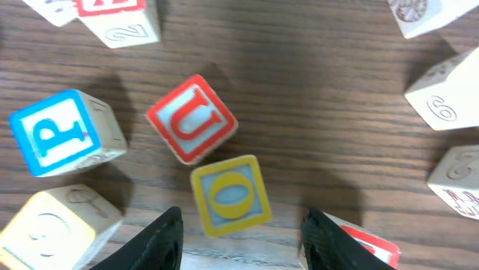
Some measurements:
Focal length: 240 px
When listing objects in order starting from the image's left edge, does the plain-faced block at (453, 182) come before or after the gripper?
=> After
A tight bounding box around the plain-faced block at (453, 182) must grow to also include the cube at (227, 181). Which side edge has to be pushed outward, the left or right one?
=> Left
